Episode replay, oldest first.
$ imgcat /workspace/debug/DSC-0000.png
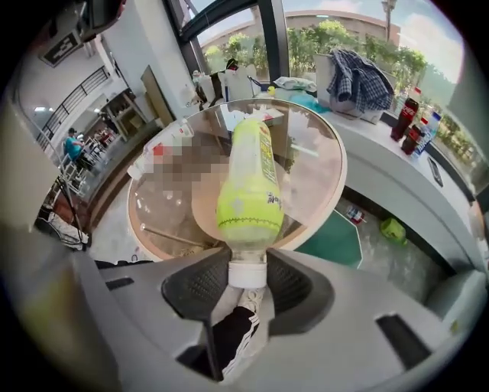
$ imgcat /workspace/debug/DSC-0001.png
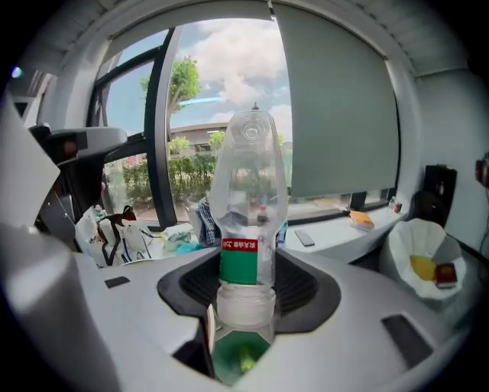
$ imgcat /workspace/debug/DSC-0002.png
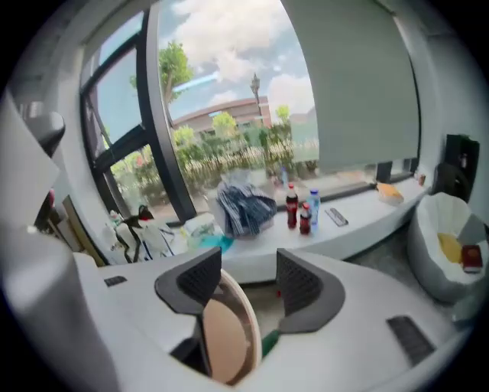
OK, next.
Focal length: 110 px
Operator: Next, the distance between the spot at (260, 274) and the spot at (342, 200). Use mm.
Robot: approx 744 mm
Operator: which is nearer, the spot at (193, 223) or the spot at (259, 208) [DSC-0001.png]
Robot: the spot at (259, 208)
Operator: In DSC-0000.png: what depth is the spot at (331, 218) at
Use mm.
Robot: 297 mm.
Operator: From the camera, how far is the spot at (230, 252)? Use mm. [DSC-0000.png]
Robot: It's 104 mm away.
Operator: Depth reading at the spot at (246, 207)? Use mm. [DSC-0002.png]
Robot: I'd say 516 mm.
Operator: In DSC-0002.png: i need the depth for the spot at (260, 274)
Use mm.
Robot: Its depth is about 572 mm.
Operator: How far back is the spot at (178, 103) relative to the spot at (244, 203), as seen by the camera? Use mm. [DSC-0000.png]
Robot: Roughly 770 mm farther from the camera.
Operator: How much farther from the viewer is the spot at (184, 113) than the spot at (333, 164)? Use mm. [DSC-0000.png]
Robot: It's 776 mm deeper.
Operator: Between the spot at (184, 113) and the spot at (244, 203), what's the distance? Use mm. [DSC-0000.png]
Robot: Looks like 1352 mm.
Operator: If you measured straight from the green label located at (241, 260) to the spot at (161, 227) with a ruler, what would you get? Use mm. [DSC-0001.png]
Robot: Around 900 mm, point to point.
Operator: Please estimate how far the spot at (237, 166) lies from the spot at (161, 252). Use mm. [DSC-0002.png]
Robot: Approximately 700 mm.
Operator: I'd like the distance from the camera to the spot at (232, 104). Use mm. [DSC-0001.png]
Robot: Around 598 mm.
